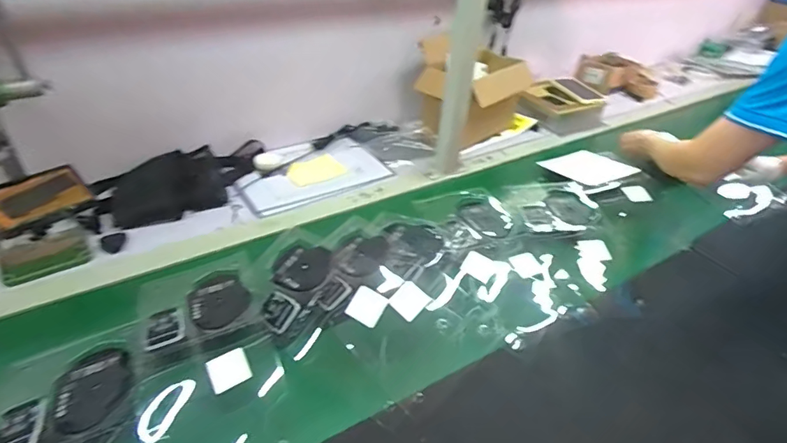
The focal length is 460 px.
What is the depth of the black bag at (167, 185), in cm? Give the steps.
Edge pixels: (99, 202), (263, 151)
Physical span ≈ 35.1 cm
Apparent span = √((263 − 99)² + (202 − 151)²) = 172 px
Distance = focal length × physical span / apparent span = 460 × 35.1 / 172 = 93.9 cm
